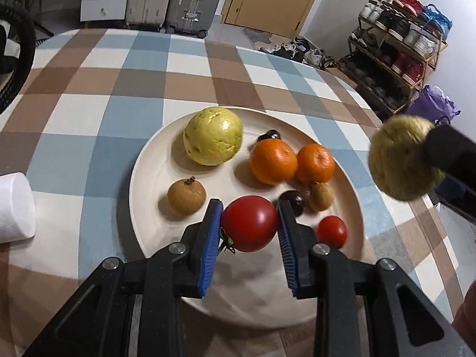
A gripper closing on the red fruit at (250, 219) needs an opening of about 3.0 centimetres.
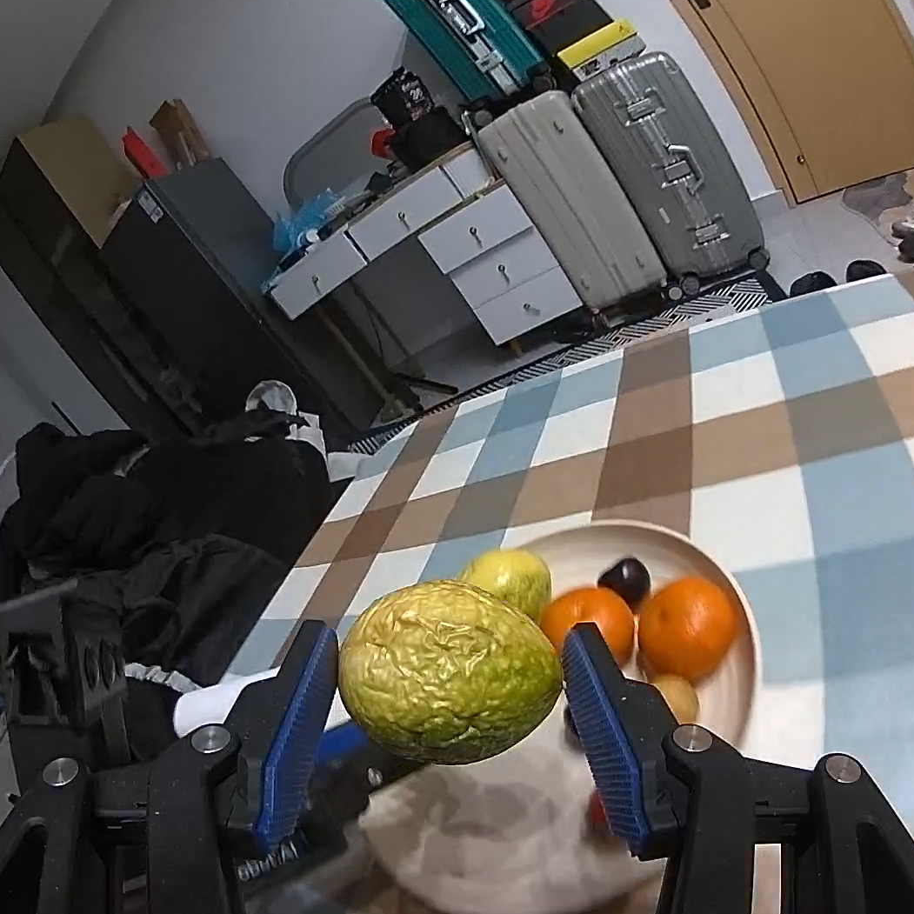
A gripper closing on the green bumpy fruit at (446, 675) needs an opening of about 4.5 centimetres.
